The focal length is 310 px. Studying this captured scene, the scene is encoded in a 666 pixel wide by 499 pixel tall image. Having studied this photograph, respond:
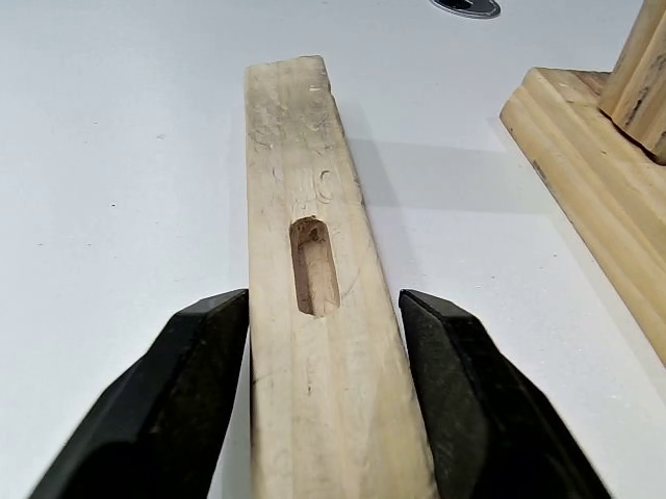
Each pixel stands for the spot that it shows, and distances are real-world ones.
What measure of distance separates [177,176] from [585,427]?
0.185 meters

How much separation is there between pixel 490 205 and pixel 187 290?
5.54 inches

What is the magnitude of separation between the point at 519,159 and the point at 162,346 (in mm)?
190

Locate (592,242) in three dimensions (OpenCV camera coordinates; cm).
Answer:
(11.6, -1.3, 14.2)

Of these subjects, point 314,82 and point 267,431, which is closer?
point 267,431

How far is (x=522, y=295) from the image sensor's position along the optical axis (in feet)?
0.419

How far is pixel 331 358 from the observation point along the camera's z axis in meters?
0.079

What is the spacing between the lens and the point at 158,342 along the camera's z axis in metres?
0.064

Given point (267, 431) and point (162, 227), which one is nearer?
point (267, 431)

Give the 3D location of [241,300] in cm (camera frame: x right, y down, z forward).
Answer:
(-2.6, 0.8, 8.8)

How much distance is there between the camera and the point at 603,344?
0.119 metres

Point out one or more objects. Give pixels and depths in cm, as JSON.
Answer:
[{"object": "loose leg", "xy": [311, 342], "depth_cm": 8.2}]

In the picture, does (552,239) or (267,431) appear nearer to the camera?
(267,431)

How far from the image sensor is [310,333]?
0.083 m

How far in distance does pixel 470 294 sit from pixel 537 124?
0.111 meters

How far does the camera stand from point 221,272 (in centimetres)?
12.4

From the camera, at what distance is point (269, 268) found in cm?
9.3

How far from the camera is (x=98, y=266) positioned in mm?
120
